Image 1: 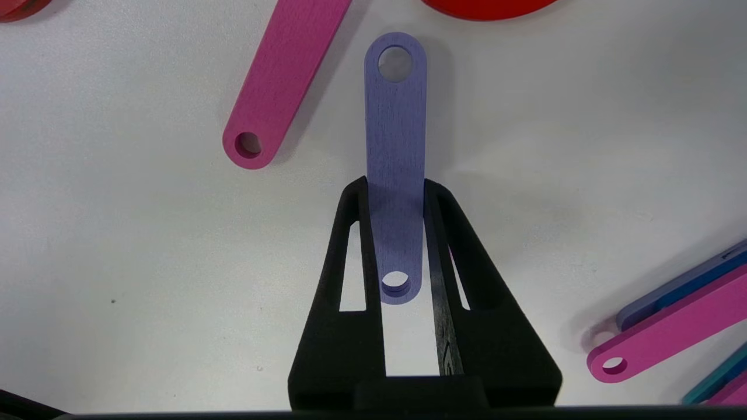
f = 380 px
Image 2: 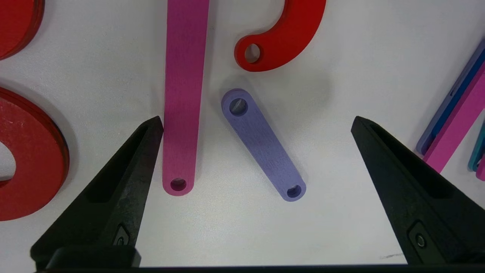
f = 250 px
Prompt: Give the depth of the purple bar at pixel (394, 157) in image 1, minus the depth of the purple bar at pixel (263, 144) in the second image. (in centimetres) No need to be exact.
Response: -3 centimetres.

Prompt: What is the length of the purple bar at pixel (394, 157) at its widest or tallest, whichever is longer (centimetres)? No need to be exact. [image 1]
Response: 9 centimetres.

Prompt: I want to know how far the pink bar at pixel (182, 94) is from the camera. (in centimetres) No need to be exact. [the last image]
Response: 12 centimetres.

